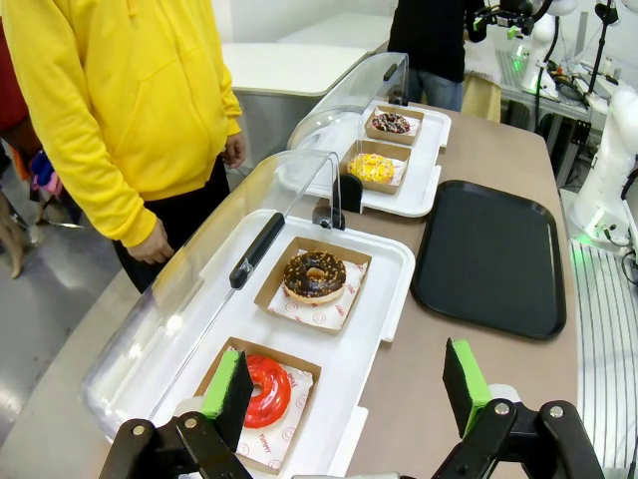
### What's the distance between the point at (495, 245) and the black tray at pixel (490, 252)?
0.9 in

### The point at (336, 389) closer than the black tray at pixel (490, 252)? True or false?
true

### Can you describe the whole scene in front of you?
Your two gripper fingers, with green pads, are above a brown table holding white display trays with clear covers and four donuts in cardboard boxes. An empty black tray lies to the right of the displays. A person in a yellow hoodie stands on the left, and someone in a dark top and white robot arms are in the background.

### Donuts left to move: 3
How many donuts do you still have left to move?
I have 3 donuts left to move.

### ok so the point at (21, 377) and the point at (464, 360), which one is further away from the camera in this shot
the point at (21, 377)

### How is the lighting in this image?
Bright and even indoors

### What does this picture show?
It shows a robot gripper's view of a table with donuts in cardboard trays inside clear-covered display cases, next to an empty black tray.

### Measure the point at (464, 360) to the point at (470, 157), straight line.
31.4 in

